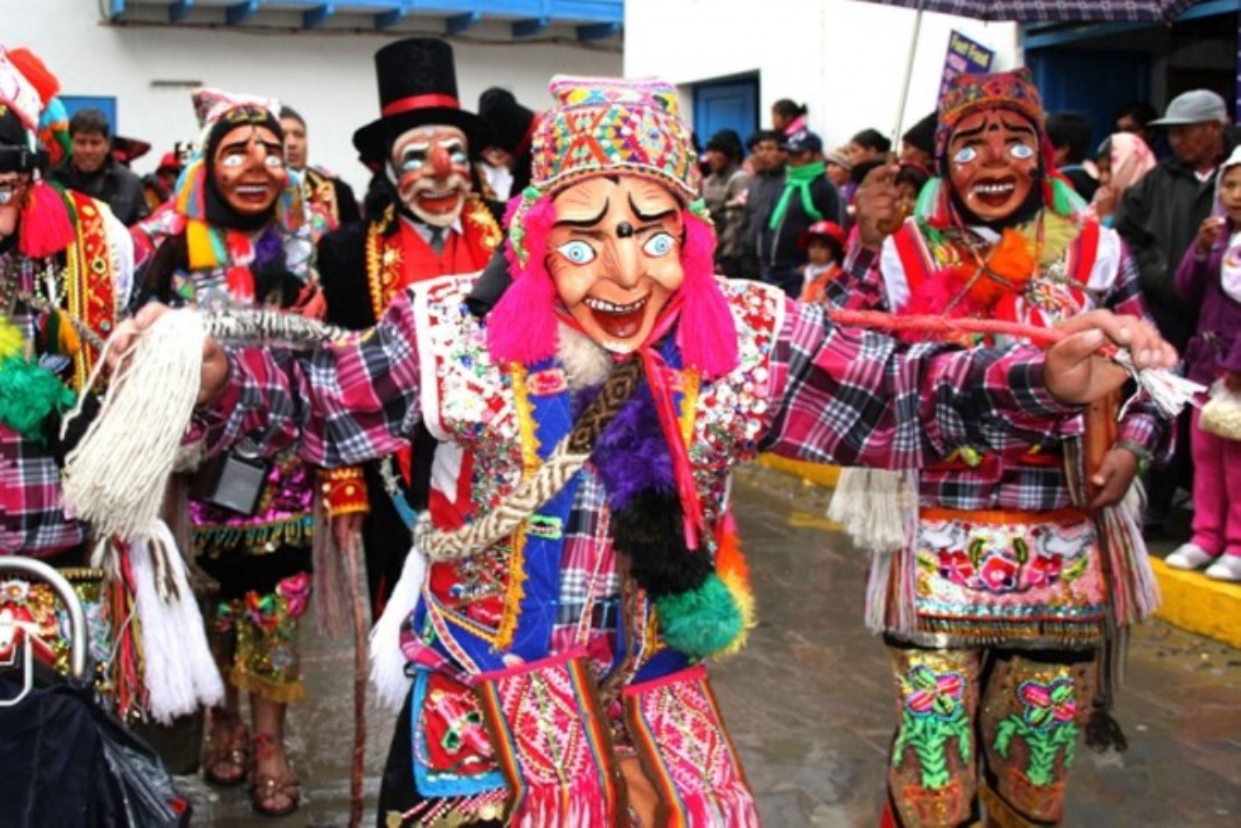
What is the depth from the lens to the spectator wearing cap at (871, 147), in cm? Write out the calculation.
Opposite edges: (846, 147), (890, 147)
Real span across the line of sight ≈ 29.5 cm
Span in pixels = 890 - 846 = 44 px
Focal length ≈ 1660 px
Depth = focal length · real span / span in pixels = 1660 · 29.5 / 44 = 1113.0 cm
